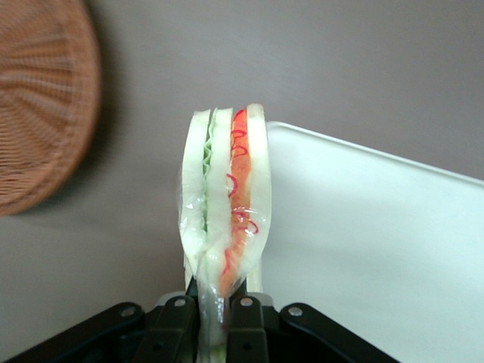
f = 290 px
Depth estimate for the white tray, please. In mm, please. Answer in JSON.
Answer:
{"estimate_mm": 334}
